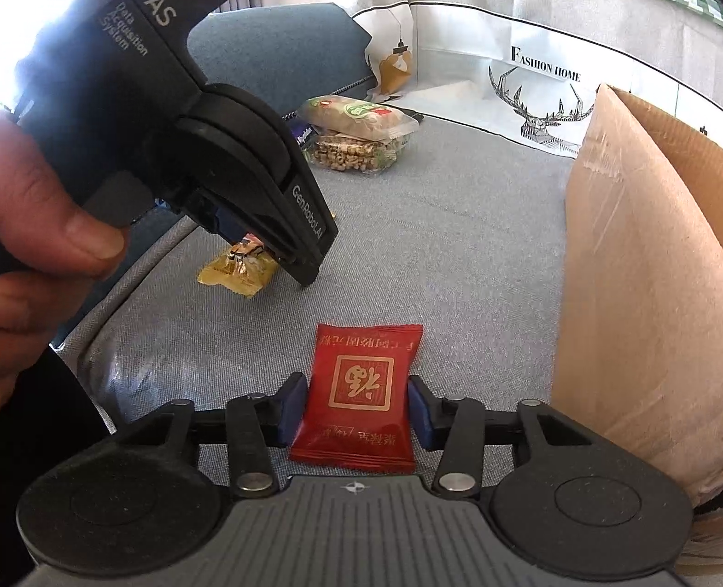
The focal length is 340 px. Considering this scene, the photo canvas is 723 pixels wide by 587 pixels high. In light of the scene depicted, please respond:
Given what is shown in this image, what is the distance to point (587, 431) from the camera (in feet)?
0.22

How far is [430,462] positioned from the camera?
125 millimetres

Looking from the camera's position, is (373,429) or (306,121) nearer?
(373,429)

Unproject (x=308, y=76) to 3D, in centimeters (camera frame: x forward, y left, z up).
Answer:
(33.9, 6.0, 25.2)

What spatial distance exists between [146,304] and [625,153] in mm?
313

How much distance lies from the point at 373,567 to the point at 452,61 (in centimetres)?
61.6

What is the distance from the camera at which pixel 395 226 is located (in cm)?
25.6

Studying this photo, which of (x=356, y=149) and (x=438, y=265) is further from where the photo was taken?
(x=356, y=149)

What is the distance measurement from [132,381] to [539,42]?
2.194ft

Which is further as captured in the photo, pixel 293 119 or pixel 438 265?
pixel 293 119

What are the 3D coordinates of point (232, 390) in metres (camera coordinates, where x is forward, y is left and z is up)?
(0.166, 0.067, -0.051)

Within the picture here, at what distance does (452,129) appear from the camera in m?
0.39

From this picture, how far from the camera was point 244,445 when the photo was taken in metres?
0.07

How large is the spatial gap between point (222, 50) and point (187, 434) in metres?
0.31

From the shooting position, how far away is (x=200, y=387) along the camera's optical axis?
16.6 centimetres

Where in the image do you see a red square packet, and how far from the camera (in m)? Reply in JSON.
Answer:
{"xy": [359, 393], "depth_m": 0.124}

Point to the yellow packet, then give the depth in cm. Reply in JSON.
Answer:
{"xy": [235, 271], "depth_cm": 18.2}

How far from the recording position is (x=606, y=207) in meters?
0.16

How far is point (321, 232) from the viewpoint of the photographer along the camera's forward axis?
0.452ft
